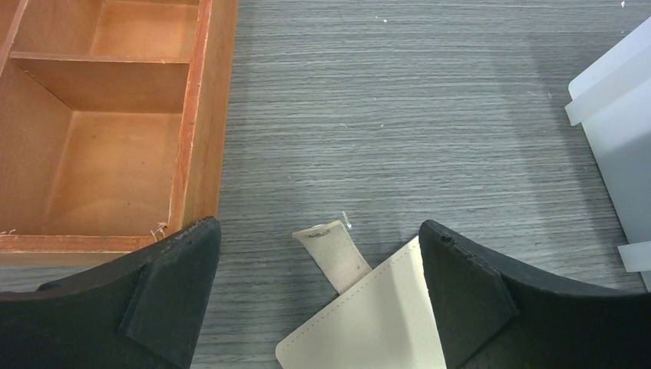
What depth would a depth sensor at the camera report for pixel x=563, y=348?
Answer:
Roughly 2.4 inches.
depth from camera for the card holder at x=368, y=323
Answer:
Roughly 6.5 inches.
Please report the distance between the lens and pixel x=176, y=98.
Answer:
Roughly 7.0 inches.
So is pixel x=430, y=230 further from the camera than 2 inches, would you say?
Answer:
Yes.
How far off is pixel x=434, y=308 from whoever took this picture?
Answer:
Roughly 5.1 inches.
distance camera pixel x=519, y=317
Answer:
Roughly 2.9 inches.
